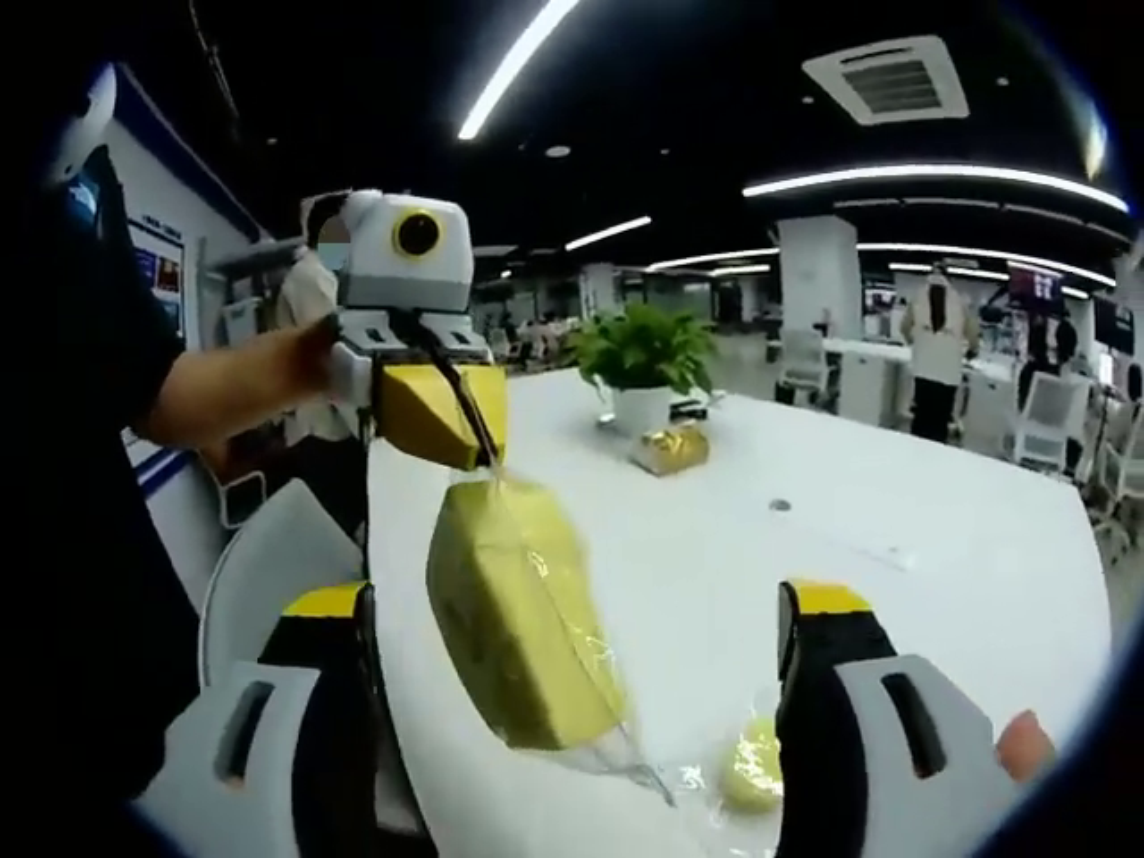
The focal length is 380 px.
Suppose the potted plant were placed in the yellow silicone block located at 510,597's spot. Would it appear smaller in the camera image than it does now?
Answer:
no
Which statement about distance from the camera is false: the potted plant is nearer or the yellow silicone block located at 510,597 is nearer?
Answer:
the potted plant is nearer
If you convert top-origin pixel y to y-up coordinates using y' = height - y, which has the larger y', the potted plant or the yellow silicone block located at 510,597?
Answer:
the potted plant
